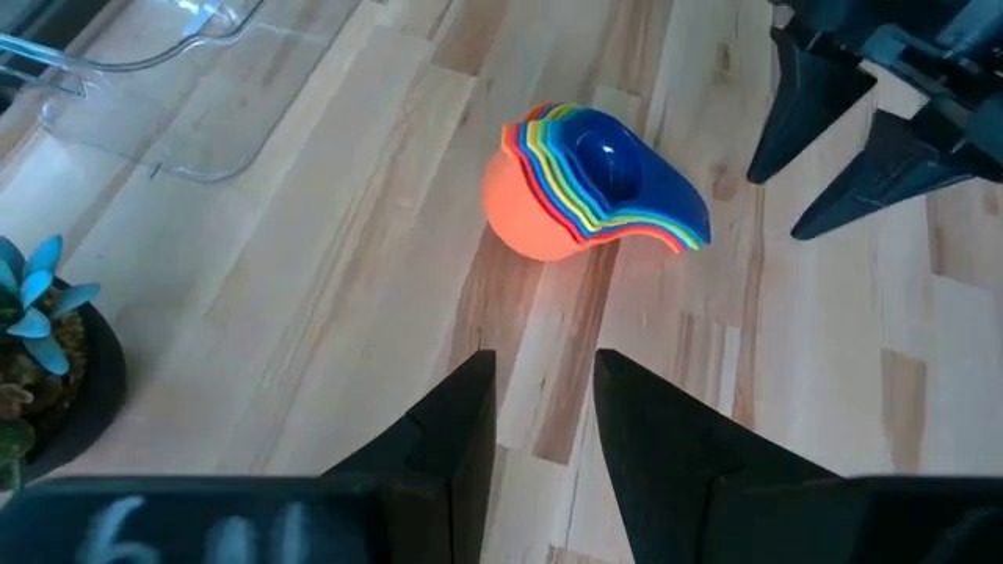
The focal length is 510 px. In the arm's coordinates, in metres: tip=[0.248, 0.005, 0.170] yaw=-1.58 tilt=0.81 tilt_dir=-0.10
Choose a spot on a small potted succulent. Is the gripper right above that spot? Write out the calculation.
Small potted succulent: at (60, 350)
Where the gripper would land: (490, 470)
Gap right in the image ≈ -0.177 m
Gap up in the image ≈ 0.033 m
Image right, in the arm's axes = (cos(yaw), sin(yaw)) = (cos(-1.58), sin(-1.58)) = (-0.009, -1.000)
Image up, in the arm's axes = (-sin(yaw), cos(yaw)) = (1.000, -0.009)
Move = gap right · image right + gap up · image up = -0.177 · (-0.009, -1.000) + 0.033 · (1.000, -0.009) = (0.035, 0.177) m
Target = tip + move = (0.248, 0.005) + (0.035, 0.177) = (0.283, 0.182) m
Distance to move = √(0.035² + 0.177²) = 0.180 m
Lined up (within 0.02 m)? 0.180 ≥ 0.02, so no
